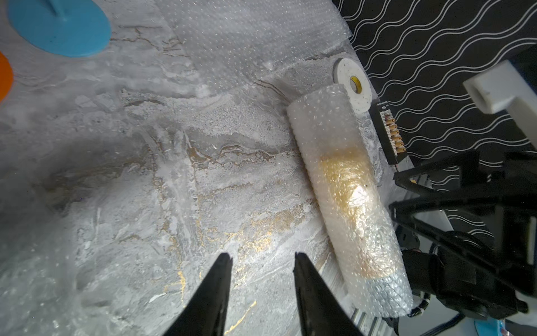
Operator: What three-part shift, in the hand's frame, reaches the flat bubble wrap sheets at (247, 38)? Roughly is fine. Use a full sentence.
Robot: Move 29 millimetres to the left, 116 millimetres up and 297 millimetres forward.
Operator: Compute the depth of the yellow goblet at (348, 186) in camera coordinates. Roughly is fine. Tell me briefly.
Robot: It's about 254 millimetres away.
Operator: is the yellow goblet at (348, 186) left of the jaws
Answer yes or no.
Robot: no
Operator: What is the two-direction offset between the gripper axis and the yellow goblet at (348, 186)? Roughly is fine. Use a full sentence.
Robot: The gripper should go 113 millimetres to the right and 56 millimetres down.
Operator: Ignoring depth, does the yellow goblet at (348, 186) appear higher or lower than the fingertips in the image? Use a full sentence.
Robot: In the image, the yellow goblet at (348, 186) appears higher than the fingertips.
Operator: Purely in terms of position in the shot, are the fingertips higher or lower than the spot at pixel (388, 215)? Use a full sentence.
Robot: The fingertips are lower in the shot.
